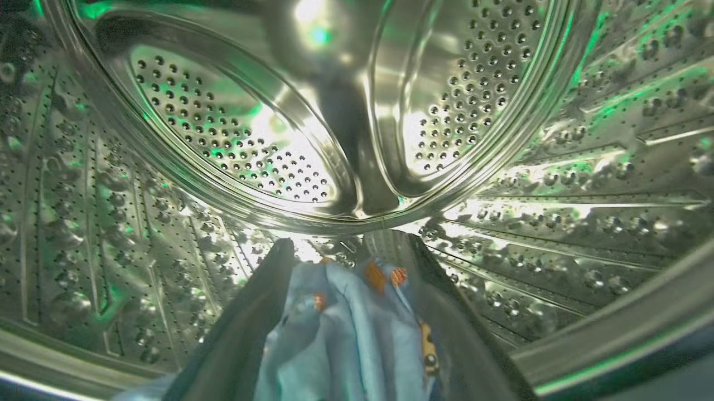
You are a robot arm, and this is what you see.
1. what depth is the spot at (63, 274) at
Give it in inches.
8.0in
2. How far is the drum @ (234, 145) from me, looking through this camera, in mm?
356mm
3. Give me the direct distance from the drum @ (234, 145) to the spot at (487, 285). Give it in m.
0.341m
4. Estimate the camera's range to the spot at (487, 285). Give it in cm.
27.3cm
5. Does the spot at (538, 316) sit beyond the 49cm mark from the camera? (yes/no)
No
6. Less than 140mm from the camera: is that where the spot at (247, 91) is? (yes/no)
No
